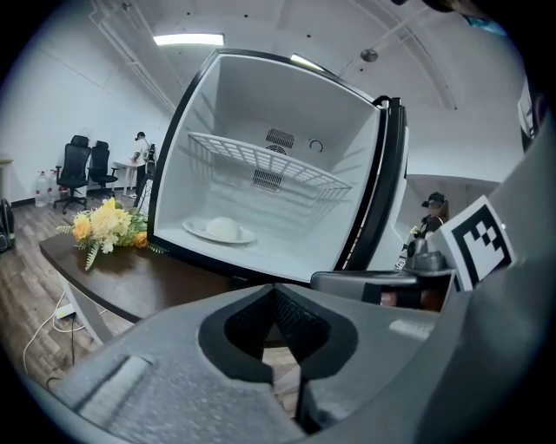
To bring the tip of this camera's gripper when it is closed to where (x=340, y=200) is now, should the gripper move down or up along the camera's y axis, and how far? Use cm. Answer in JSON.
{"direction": "up", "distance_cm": 10.0}

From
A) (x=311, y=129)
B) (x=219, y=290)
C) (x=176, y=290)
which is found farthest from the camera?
(x=311, y=129)

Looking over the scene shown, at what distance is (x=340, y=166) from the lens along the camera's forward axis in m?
0.319

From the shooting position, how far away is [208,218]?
413mm

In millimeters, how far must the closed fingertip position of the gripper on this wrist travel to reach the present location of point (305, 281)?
172

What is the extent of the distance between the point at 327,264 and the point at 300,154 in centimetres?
34.8

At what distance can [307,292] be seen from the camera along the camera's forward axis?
0.087 metres

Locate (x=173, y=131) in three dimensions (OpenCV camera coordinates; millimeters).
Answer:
(-196, -172, 184)

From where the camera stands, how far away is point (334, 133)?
0.340 metres

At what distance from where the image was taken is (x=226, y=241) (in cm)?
27.3

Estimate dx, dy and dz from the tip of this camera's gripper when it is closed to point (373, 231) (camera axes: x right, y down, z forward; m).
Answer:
(0.160, -0.034, 0.088)

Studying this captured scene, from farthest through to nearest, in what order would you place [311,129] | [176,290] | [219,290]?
[311,129], [219,290], [176,290]

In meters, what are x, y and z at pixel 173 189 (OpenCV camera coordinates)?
(-0.218, -0.067, 0.233)

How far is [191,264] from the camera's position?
0.249 metres

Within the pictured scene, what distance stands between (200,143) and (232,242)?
9.70 inches

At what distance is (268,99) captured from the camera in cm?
28.4

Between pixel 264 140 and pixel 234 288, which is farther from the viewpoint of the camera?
pixel 264 140

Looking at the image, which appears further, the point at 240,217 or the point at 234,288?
the point at 240,217

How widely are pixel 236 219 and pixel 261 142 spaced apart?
0.883 feet

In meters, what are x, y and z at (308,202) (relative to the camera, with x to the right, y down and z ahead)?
(0.111, -0.063, 0.436)

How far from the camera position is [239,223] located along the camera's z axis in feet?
1.414

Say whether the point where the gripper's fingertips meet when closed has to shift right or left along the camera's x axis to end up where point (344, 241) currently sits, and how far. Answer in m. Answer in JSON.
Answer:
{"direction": "right", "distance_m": 0.128}

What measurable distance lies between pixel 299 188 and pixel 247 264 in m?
0.297

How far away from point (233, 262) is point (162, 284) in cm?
13.4

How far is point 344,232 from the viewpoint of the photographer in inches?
9.69

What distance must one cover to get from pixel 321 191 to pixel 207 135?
13.49 inches

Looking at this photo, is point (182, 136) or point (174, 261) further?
point (174, 261)
